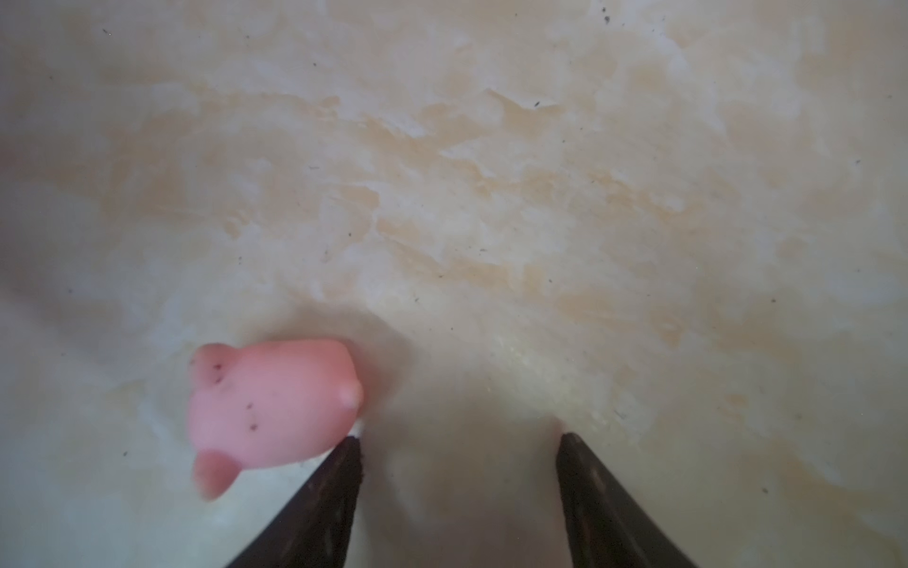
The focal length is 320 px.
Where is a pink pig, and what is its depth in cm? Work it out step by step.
Pixel: (275, 401)
Endpoints: (187, 422), (356, 415)
Size in pixels = sqrt((356 - 187)**2 + (422 - 415)**2) = 169 px
Physical size ~ 4.1 cm
Depth = focal length * physical size / size in pixels = 320 * 4.1 / 169 = 7.8 cm
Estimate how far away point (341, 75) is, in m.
0.117
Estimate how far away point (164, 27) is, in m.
0.121
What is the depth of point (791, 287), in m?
0.105
